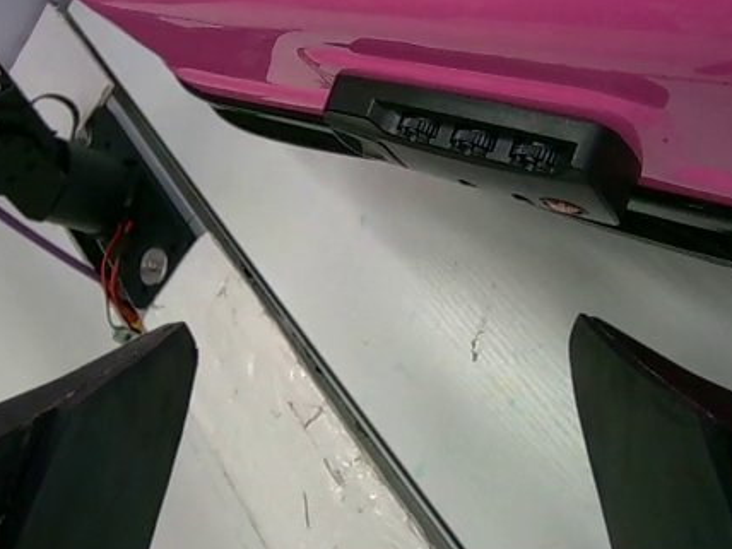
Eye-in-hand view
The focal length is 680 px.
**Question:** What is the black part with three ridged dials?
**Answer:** A combination lock

**Question:** Quick one: depth of point (349, 322) (mm)? Roughly is fine.
**Answer:** Relative to the camera, point (349, 322) sits at a depth of 388 mm.

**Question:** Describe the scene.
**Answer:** A shiny pink hard-shell suitcase with a black combination lock lies on a worn white surface. A dark strip runs diagonally across the surface, and a black device with loose coloured wires is at the left. Two dark gripper fingers reach in from the lower left and right edges.

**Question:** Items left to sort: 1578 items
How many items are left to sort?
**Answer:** There are 1578 items left to sort.

**Question:** What's the distance to point (315, 84) from the camera position (mm)? Roughly is fine.
**Answer:** The distance between the lens and point (315, 84) is 206 mm.

**Question:** Depth to the lock at pixel (481, 146), please. [mm] Roughly is fine.
**Answer:** The distance between the lens and the lock at pixel (481, 146) is 152 mm.

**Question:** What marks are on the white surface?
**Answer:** Dark scuffs and scratches

